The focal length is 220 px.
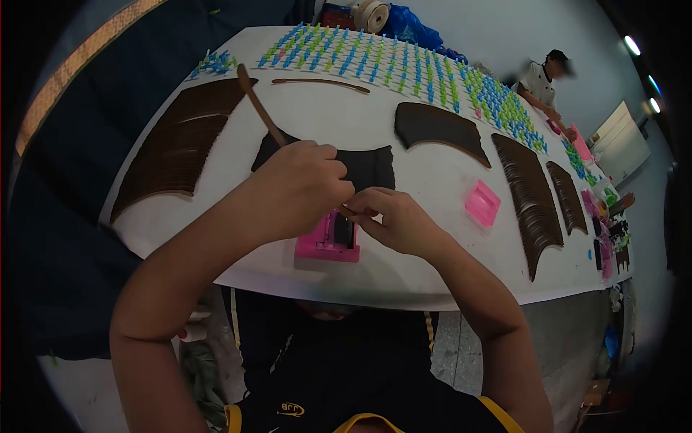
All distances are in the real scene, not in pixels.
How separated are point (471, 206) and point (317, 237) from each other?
0.377m

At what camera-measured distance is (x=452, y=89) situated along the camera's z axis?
67.8 cm

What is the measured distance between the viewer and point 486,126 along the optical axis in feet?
2.055

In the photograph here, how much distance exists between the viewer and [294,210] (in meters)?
0.192

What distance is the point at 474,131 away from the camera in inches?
23.35

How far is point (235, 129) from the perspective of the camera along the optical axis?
1.541ft

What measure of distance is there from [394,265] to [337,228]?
13.2 cm

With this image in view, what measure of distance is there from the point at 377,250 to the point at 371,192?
0.151m

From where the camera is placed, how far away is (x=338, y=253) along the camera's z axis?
36.8 centimetres

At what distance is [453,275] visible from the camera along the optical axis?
29.1 centimetres

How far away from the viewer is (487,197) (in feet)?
1.609

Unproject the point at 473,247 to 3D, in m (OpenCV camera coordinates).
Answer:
(0.295, 0.066, 0.441)

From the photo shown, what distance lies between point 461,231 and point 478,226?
0.060 meters

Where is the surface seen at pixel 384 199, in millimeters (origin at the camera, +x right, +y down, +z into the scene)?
(52, -25, 287)

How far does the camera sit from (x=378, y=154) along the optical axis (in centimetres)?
49.5

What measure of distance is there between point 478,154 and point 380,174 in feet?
1.116

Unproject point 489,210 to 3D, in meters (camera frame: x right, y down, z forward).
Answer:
(0.372, -0.021, 0.481)

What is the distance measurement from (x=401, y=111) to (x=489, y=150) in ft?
1.027

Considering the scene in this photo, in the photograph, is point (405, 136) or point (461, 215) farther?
point (405, 136)
